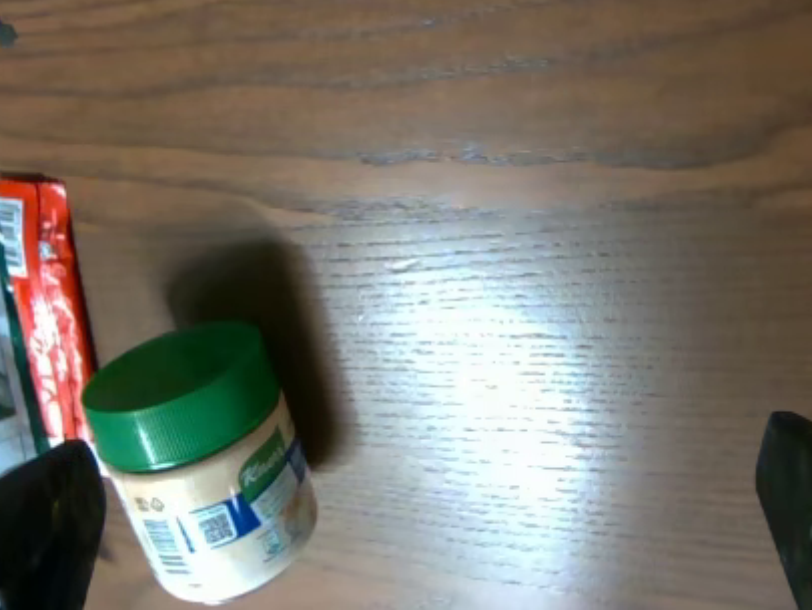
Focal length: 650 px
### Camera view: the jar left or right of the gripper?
left

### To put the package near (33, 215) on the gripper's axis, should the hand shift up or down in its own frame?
down

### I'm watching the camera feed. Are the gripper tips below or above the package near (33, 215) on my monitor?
below

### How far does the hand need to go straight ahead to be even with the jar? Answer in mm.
95

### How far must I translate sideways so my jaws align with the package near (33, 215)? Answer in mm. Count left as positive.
155

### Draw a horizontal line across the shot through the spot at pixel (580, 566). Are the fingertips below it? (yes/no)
no

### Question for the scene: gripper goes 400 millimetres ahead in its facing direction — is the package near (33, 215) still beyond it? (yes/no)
no

